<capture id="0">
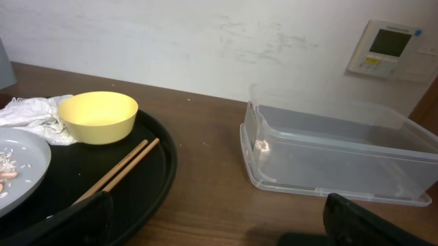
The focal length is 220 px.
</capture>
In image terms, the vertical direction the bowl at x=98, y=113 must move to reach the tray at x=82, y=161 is down.
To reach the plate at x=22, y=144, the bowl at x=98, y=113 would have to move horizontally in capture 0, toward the left.
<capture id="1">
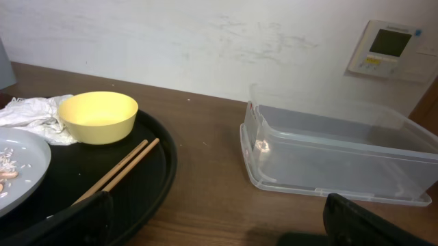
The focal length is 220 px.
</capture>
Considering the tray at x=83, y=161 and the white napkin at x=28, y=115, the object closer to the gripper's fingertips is the tray.
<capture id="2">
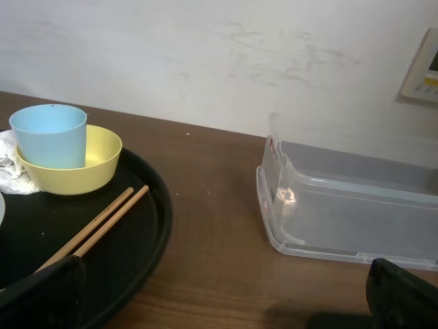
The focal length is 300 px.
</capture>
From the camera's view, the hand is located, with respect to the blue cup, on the right.
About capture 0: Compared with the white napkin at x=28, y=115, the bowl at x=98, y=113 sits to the right in the photo.
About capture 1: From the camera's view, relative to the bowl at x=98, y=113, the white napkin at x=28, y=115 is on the left.
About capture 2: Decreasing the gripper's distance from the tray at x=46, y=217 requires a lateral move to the left.
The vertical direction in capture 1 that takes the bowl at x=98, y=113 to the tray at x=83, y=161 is down.
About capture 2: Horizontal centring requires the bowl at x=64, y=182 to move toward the right.
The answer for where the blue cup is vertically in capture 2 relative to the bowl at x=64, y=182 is up.
